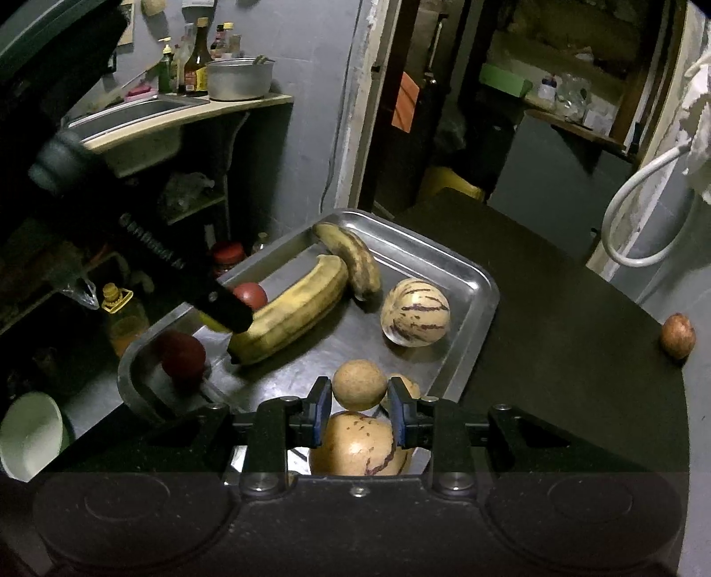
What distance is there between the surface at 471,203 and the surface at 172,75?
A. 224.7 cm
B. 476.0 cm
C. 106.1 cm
C
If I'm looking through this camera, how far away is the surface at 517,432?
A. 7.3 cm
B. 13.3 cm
A
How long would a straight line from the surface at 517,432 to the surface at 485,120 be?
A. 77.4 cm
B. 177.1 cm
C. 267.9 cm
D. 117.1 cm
B
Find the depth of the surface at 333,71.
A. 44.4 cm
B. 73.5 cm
B
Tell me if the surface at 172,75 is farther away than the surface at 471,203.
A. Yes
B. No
A
